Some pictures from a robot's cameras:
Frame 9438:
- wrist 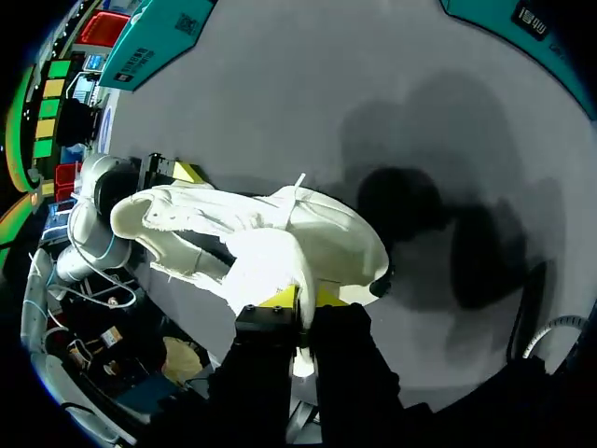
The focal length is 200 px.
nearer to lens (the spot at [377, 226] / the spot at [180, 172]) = The spot at [377, 226].
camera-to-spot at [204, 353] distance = 139 centimetres.
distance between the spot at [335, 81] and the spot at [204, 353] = 215 centimetres.
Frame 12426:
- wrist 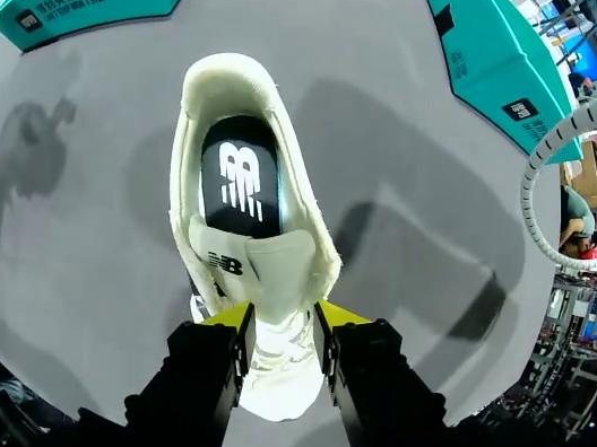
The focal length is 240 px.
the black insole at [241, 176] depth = 16 centimetres.
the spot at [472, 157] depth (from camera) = 27 centimetres.
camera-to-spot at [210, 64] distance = 9 centimetres.
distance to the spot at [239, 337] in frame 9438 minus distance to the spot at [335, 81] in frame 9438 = -9 centimetres.
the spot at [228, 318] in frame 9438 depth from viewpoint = 26 centimetres.
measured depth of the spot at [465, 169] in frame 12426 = 27 centimetres.
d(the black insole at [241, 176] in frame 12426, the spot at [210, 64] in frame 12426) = 9 centimetres.
